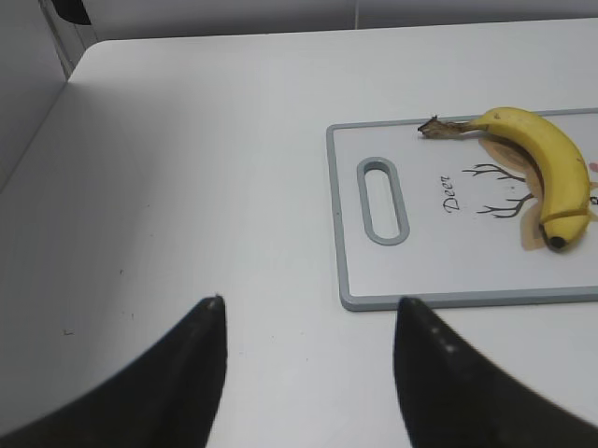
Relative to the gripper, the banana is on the right.
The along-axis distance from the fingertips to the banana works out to 12.3 inches.
